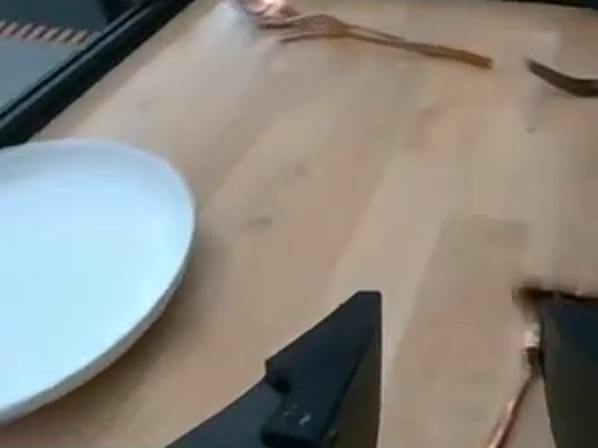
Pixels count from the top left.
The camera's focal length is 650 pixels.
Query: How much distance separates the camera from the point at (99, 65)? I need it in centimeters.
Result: About 54.5 centimeters.
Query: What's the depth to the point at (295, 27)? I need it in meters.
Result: 0.557 meters from the camera.
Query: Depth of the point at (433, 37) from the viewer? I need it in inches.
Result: It's 20.2 inches away.
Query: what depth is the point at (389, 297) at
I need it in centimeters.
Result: I'd estimate 32.6 centimeters.
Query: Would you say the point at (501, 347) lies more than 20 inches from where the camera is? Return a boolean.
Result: False
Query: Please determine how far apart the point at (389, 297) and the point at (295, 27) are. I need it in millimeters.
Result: Roughly 312 millimeters.
